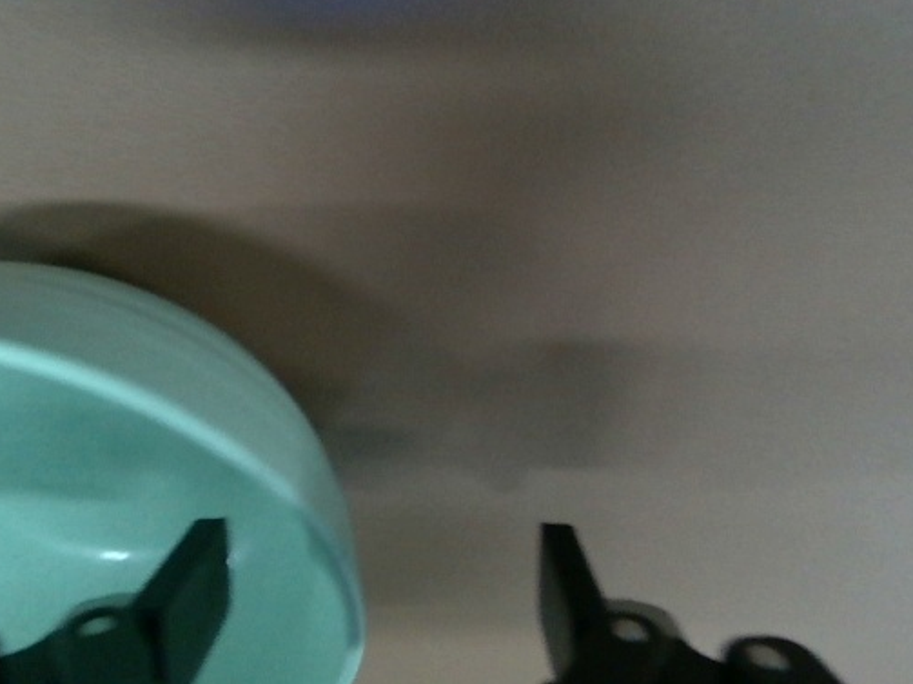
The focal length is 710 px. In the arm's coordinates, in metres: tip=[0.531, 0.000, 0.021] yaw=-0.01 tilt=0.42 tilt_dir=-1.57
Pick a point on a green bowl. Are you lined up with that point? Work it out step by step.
Green bowl: pixel (49, 439)
Going straight down, the gripper lands at: (392, 463)
Error right in the image ≈ -0.081 m
Error up in the image ≈ 0.020 m
Image right, in the arm's axes = (cos(yaw), sin(yaw)) = (cos(-0.01), sin(-0.01)) = (1.000, -0.010)
Image up, in the arm's axes = (-sin(yaw), cos(yaw)) = (0.010, 1.000)
Move = error right × image right + error up × image up = -0.081 × (1.000, -0.010) + 0.020 × (0.010, 1.000) = (-0.081, 0.021) m
Target = tip + move = (0.531, 0.000) + (-0.081, 0.021) = (0.450, 0.021) m
Distance to move = √((-0.081)² + 0.021²) = 0.084 m
Lined up (within 0.02 m)? 0.084 ≥ 0.02, so no
